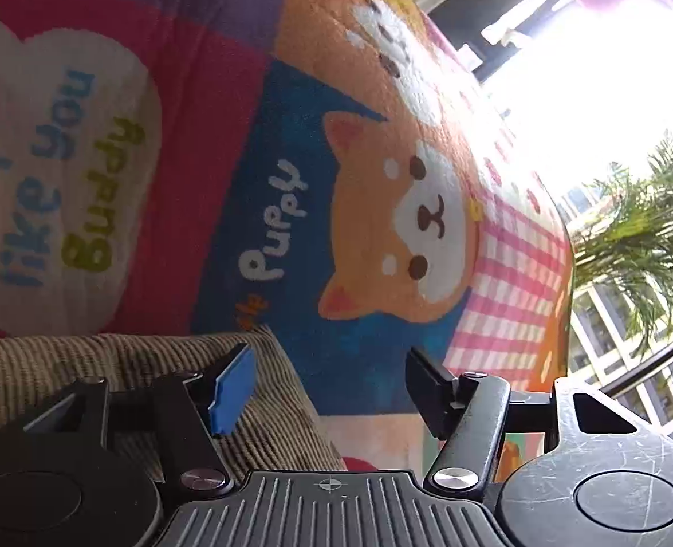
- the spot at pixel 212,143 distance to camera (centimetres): 20.0
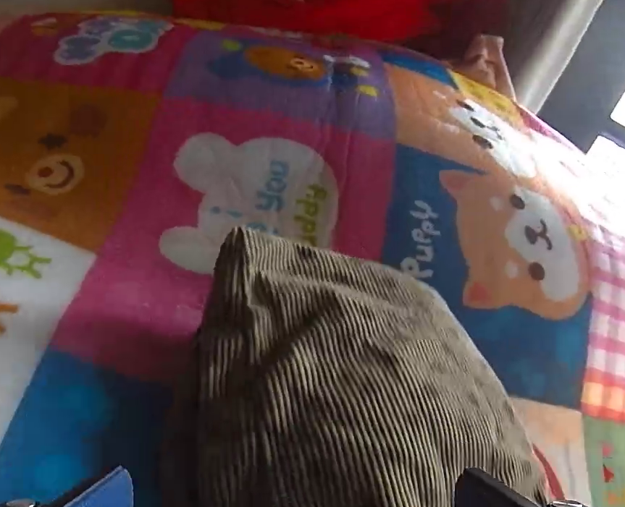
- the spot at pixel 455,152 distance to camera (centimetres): 46.7
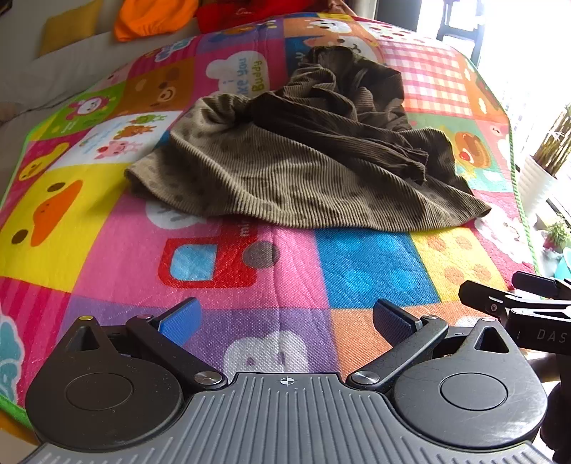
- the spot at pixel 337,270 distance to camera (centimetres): 21.5
